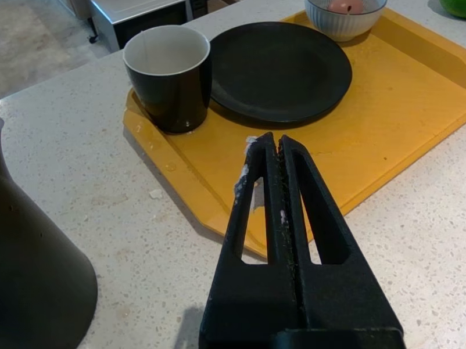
[request] Asked to hand over the right-hand one of the two as seen in the picture, which would you give, the mug or the egg at <346, 3>?
[reply] The egg
[request] After swapping the positions of the egg at <346, 3> and the mug in an editor, which side of the mug is the egg at <346, 3> on, right or left?
[reply] Left
[request] Scanning the photo bottom row first and moving up, which gets encountered later, the egg at <346, 3> or the mug?
[reply] The egg
